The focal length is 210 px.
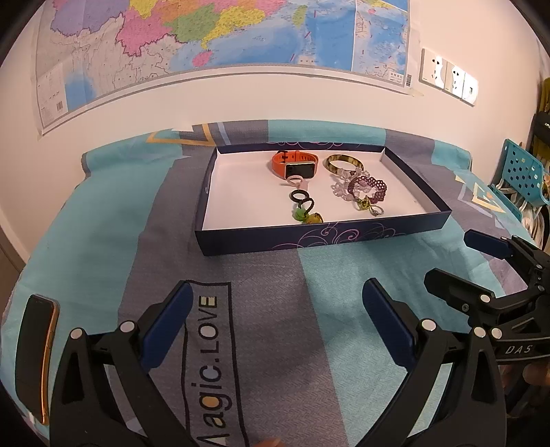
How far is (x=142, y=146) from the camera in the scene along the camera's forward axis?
1.112 feet

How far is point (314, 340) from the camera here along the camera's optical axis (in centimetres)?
13.3

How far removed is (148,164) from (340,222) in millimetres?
359

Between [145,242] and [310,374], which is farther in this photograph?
[145,242]

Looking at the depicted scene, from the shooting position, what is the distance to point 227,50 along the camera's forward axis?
0.270 meters

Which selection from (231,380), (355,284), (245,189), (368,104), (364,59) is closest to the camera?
(231,380)

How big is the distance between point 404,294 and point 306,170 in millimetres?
196

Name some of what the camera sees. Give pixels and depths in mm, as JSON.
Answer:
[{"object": "tray", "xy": [309, 237], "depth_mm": 189}]

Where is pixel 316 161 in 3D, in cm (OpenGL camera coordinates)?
(5.7, 8.7, -29.3)

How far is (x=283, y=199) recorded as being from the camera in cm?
25.1

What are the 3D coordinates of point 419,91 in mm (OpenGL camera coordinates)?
(326, 298, -332)

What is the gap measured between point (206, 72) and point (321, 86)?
0.213m

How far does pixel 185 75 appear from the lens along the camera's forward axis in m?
0.288

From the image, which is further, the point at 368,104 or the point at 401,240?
the point at 368,104

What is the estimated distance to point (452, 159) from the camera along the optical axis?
42.6 cm

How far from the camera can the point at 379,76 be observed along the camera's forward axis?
31.8 cm

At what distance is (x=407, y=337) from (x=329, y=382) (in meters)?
0.081

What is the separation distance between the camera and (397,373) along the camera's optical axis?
0.347ft
